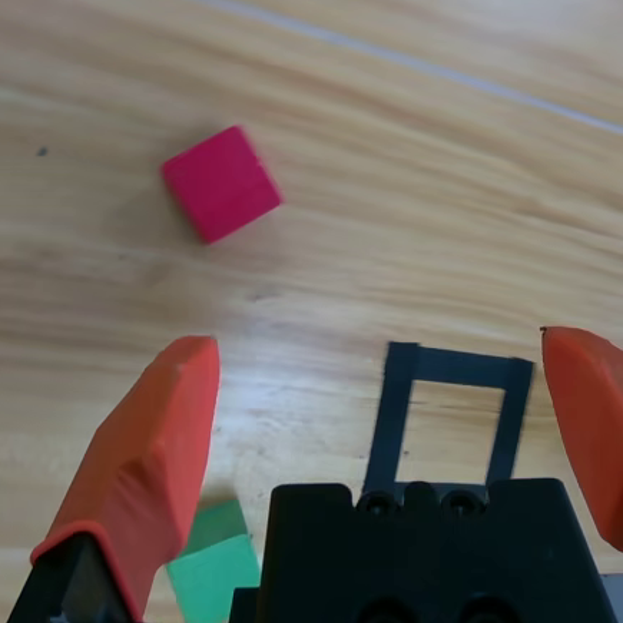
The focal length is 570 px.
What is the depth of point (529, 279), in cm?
34.8
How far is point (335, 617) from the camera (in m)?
0.06
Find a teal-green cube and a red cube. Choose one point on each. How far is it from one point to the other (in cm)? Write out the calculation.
Teal-green cube: at (219, 563), depth ≈ 26.7 cm
Red cube: at (219, 181), depth ≈ 24.7 cm
Offset across the image ≈ 17.7 cm
Depth offset = 26.7 - 24.7 = 2.0 cm
Distance = sqrt(offset across the image^2 + depth offset^2) = sqrt(17.7^2 + 2.0^2) = 17.8 cm
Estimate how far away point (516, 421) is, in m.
0.36
